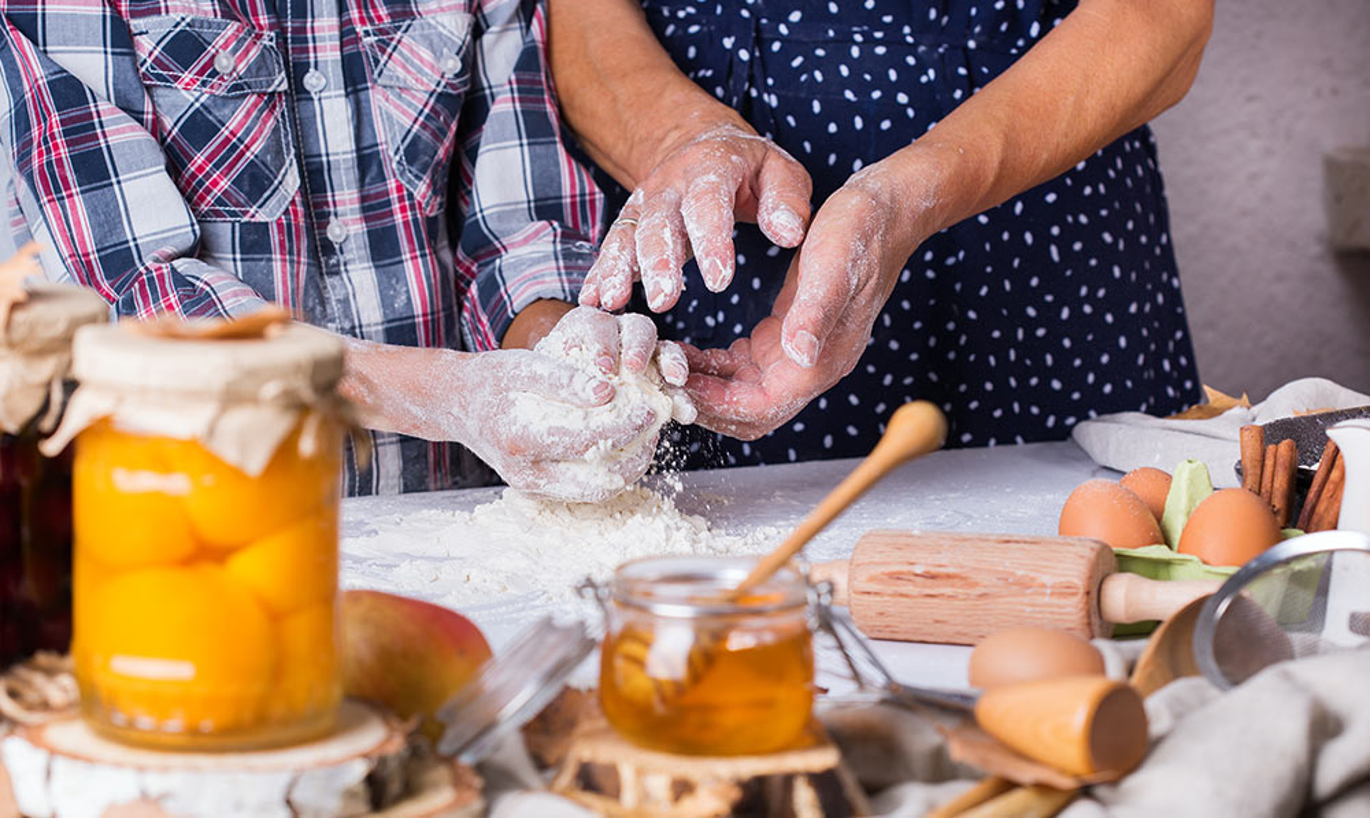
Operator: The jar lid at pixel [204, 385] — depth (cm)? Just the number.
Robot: 79.9
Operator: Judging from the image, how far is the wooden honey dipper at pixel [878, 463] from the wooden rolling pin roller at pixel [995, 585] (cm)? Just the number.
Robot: 27.1
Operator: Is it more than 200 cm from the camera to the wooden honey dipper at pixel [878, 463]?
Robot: No.
